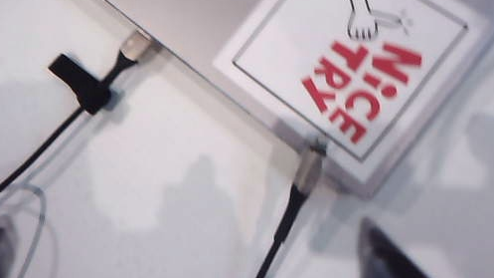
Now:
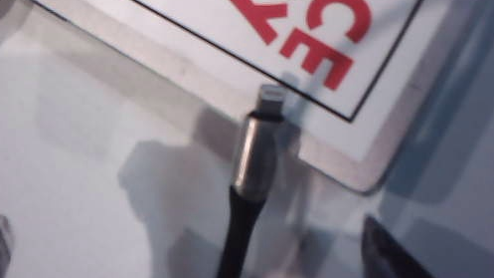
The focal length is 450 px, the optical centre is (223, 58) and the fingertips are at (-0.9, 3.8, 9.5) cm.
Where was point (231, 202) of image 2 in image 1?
[290, 193]
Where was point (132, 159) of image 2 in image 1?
[224, 165]
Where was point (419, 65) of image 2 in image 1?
[401, 138]
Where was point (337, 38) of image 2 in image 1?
[360, 117]
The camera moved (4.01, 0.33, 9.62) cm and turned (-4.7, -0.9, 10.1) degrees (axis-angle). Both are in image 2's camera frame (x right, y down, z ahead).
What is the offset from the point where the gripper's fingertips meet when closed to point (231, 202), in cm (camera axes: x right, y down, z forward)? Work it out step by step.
In image 1: (290, 193)
Lens distortion: small
Corrected for the turn = (290, 193) rotated by (4.7, 0.9, -10.1) degrees = (315, 140)
Shift in x = 315 - 231 = 84 px
Pixels from centre = 315 - 223 = 92 px
Depth = (focal length × move right - pixels from centre × move ahead) / shift = (450 × 4.01 - 92 × 9.62) / 84 = (1804.5 - 885.04) / 84 = 919.46 / 84 = 10.9 cm
Right of the camera = (x - centre x) × depth / focal length = (231 - 223) × 10.9 / 450 = 0.2 cm
Down from the camera = (y - centre y) × depth / focal length = (202 - 58) × 10.9 / 450 = 3.5 cm
From the fingertips = (right, down, depth) - fingertips = (0.2, 3.5, 10.9) - (-0.9, 3.8, 9.5) = (1.1, -0.3, 1.4) cm
If I closed now, would that point be between the fingertips? maybe
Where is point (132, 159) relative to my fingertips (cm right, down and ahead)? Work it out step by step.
In image 1: (224, 165)
Lens distortion: small
Corrected for the turn = (224, 165) rotated by (4.7, 0.9, -10.1) degrees = (246, 124)
Shift in x = 246 - 132 = 114 px
Pixels from centre = 246 - 223 = 23 px
Depth = (focal length × move right - pixels from centre × move ahead) / shift = (450 × 4.01 - 23 × 9.62) / 114 = (1804.5 - 221.26) / 114 = 1583.24 / 114 = 13.9 cm
Right of the camera = (x - centre x) × depth / focal length = (132 - 223) × 13.9 / 450 = -2.8 cm
Down from the camera = (y - centre y) × depth / focal length = (159 - 58) × 13.9 / 450 = 3.1 cm
From the fingertips = (right, down, depth) - fingertips = (-2.8, 3.1, 13.9) - (-0.9, 3.8, 9.5) = (-1.9, -0.7, 4.4) cm
If I closed now, would that point be between the fingertips? no
